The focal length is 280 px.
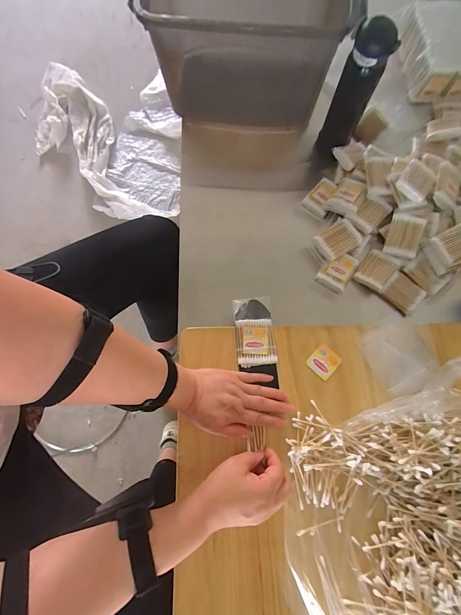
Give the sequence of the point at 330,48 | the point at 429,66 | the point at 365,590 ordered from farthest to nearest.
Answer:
the point at 429,66 > the point at 330,48 > the point at 365,590

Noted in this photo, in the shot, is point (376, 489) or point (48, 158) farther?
point (48, 158)

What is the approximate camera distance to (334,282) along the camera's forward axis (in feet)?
1.720

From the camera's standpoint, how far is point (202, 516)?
326 mm

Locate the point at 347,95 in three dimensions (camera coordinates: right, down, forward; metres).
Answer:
(0.210, -0.380, 0.500)

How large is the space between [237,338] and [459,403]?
1.019 ft

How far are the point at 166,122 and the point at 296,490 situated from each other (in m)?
1.333

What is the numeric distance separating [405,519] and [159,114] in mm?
1476

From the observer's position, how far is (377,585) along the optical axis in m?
0.349

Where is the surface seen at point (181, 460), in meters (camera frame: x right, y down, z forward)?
(-0.072, 0.227, 0.414)

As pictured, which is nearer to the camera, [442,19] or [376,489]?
[376,489]

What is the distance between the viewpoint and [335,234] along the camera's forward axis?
0.530m

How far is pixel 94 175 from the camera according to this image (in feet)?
3.542

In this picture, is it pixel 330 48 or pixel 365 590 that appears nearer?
pixel 365 590

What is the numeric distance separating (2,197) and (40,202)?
0.165m

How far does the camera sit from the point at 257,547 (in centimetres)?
38.3

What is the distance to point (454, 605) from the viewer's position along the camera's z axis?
0.313 m

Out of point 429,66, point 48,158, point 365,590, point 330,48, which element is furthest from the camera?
point 48,158

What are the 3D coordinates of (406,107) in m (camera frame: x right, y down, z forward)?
(0.403, -0.458, 0.639)

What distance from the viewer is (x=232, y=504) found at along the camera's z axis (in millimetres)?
336

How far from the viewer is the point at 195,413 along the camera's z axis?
1.281 feet

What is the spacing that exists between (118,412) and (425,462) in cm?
83.7

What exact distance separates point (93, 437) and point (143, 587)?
2.253 feet
